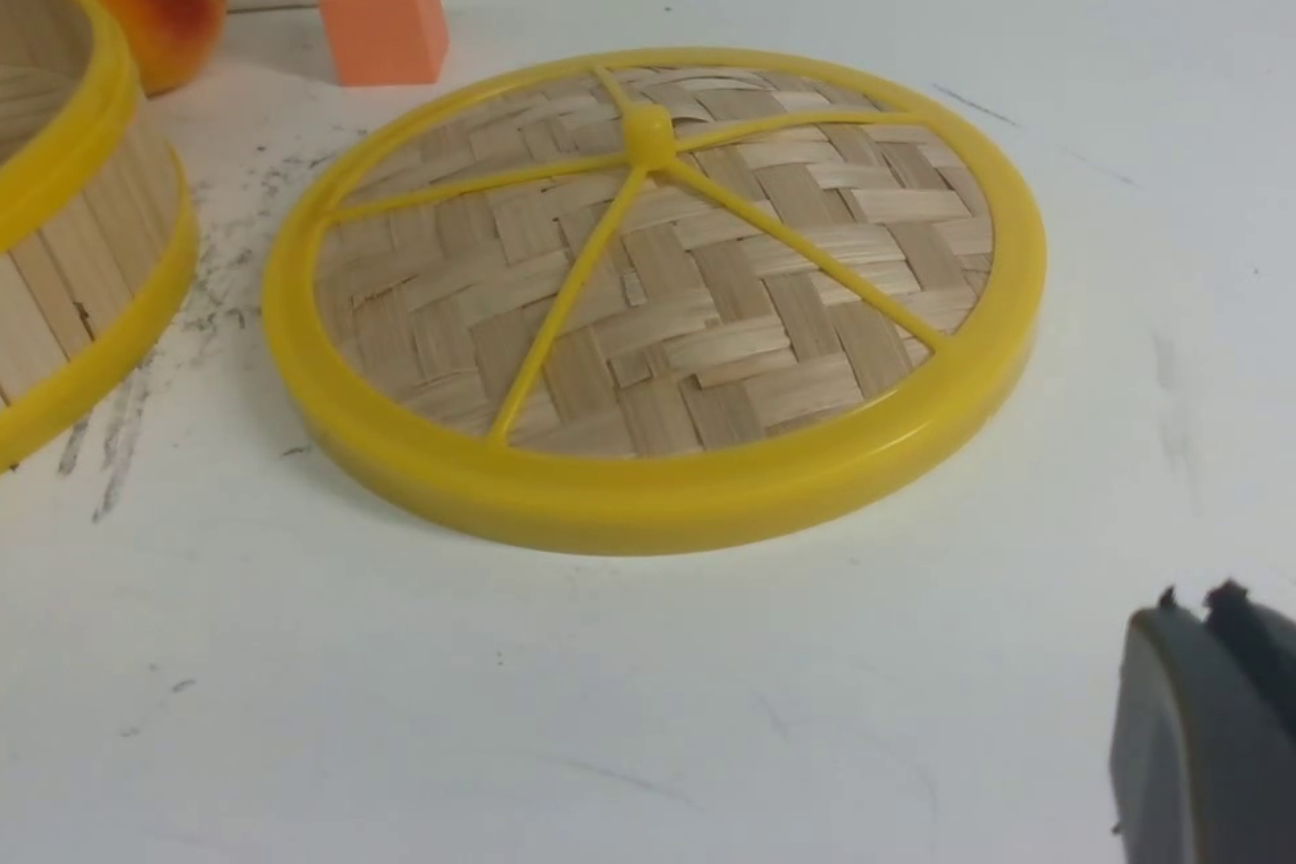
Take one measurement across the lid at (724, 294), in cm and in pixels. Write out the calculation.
True span: about 21.3 cm
Opposite edges: (270, 334), (1043, 267)
Span in the image = sqrt((1043 - 270)^2 + (334 - 267)^2) = 776 px
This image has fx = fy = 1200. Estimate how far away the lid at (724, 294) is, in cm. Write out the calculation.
Distance from the camera = focal length * true span / span in the image = 1200 * 21.3 / 776 = 32.9 cm
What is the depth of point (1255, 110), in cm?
41.3
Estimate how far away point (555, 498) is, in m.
0.280
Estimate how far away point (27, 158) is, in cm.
30.4
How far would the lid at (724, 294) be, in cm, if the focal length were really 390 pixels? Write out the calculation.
Distance from the camera = focal length * true span / span in the image = 390 * 21.3 / 776 = 10.7 cm
